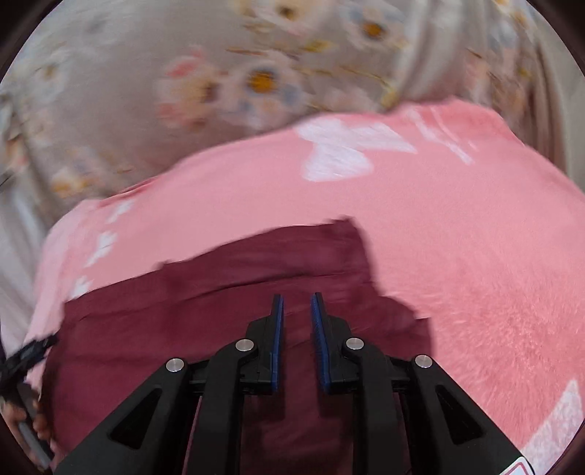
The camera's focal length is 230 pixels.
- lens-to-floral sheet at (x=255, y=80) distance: 40.6 cm
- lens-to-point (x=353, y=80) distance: 42.5 cm
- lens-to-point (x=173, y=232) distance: 34.6 cm
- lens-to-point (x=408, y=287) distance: 17.1 cm
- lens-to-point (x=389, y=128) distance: 43.8 cm
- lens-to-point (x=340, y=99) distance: 47.2 cm
